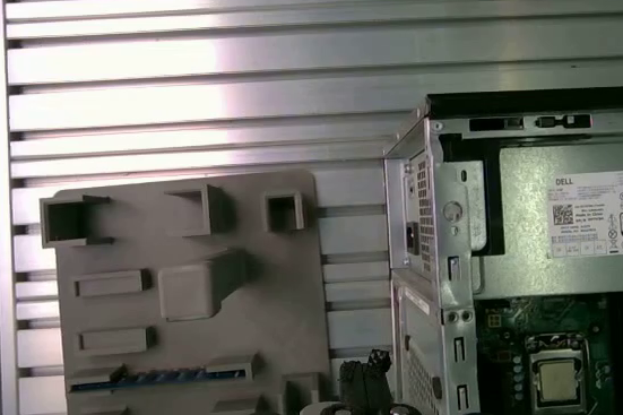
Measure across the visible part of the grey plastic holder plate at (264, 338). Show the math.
Physical span ~ 21.6 cm
Edge pixels: (61, 317), (322, 293)
Apparent span = sqrt((322 - 61)**2 + (317 - 293)**2) = 262 px
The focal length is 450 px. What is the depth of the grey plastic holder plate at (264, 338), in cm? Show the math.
Depth = focal length * physical span / apparent span = 450 * 21.6 / 262 = 37.1 cm
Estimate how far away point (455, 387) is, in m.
0.207
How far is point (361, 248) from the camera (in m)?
0.380
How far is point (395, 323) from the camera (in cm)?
36.7
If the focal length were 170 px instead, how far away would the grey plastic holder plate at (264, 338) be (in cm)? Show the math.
Depth = focal length * physical span / apparent span = 170 * 21.6 / 262 = 14.0 cm
